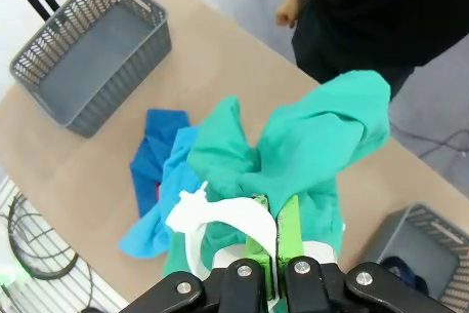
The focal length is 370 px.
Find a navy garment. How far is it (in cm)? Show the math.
Location: (164, 123)
Edge pixels: (136, 195), (171, 110)
Size in the image = √((171 - 136)² + (195 - 110)²) = 92 px
Actual size ≈ 18.5 cm
Distance from the camera = focal length · actual size / size in the image = 370 · 18.5 / 92 = 74.4 cm
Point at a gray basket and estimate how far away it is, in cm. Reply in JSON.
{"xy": [104, 41], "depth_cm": 75.7}
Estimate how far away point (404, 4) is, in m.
0.62
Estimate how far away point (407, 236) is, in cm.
73.3
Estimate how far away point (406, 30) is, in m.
0.69
